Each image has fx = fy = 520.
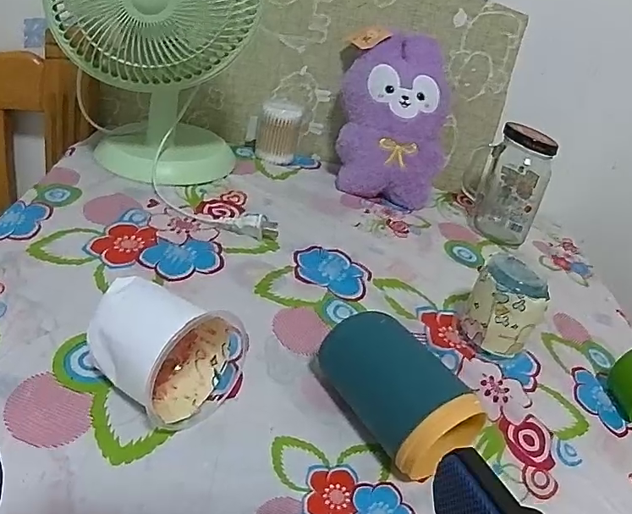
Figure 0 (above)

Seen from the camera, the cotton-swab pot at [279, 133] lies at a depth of 0.671 metres.
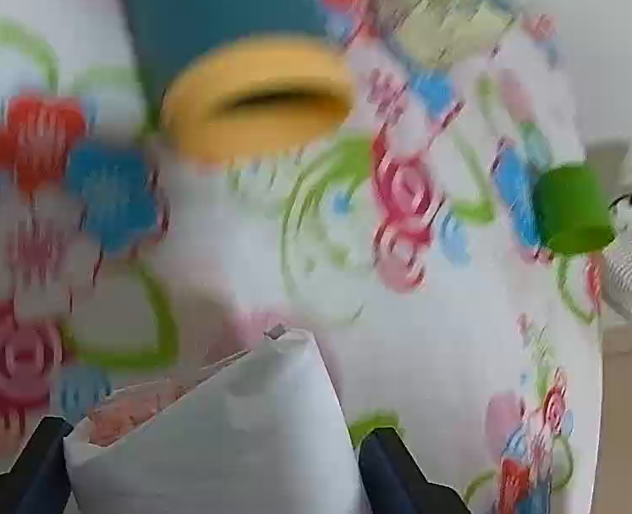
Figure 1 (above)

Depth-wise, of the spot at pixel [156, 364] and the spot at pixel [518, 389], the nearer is the spot at pixel [156, 364].
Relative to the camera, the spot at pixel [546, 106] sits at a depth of 0.419 metres.
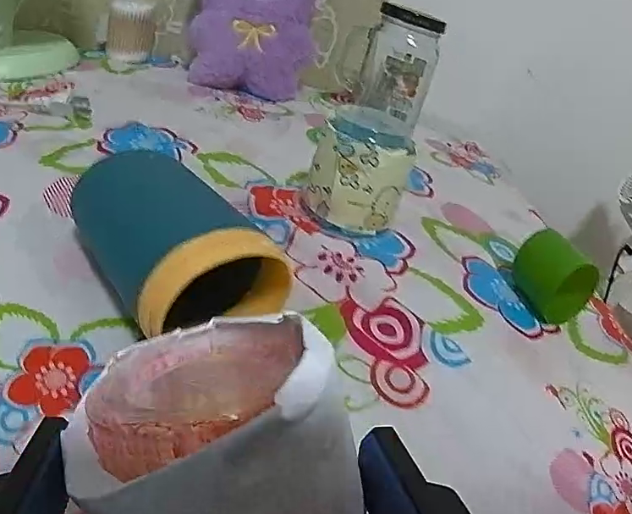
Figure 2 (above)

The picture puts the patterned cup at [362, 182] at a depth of 0.326 metres.
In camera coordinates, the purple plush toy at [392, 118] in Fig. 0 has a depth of 0.611 metres.
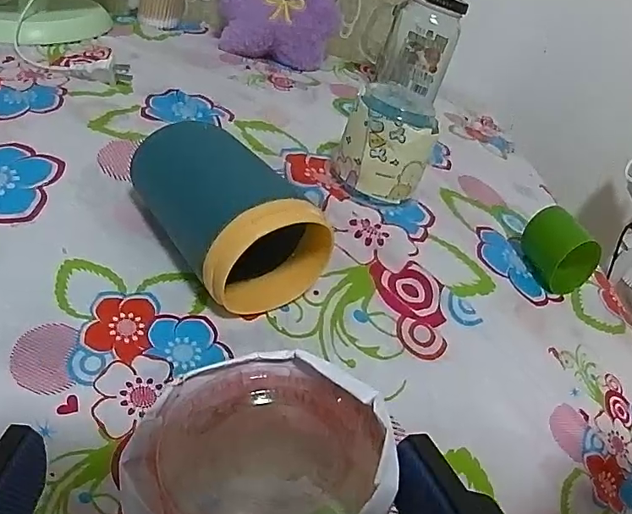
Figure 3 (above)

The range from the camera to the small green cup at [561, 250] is 0.350 metres.
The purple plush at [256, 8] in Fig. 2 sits 0.506 metres from the camera.
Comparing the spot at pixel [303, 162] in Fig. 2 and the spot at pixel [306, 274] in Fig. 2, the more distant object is the spot at pixel [303, 162] in Fig. 2.
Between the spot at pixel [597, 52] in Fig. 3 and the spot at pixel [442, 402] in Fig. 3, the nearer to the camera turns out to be the spot at pixel [442, 402] in Fig. 3.
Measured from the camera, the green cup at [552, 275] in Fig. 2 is 0.323 metres away.
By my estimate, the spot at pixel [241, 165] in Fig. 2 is 0.390 metres from the camera.
